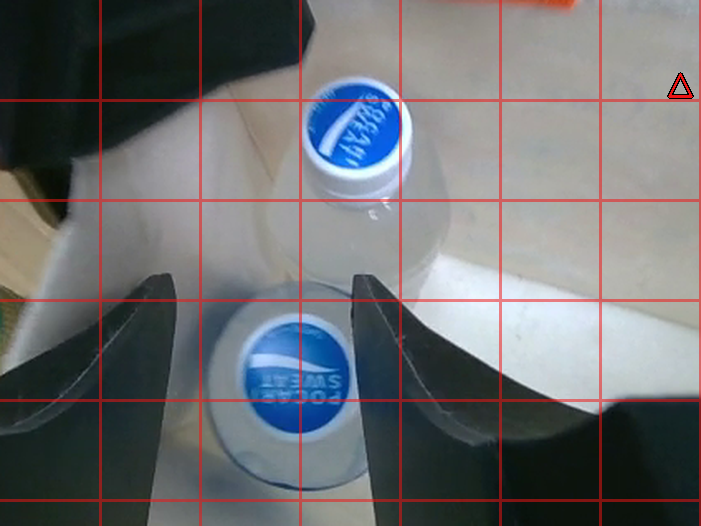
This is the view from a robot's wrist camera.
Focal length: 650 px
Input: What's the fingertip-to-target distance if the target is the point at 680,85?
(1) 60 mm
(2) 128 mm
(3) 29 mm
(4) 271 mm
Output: 2
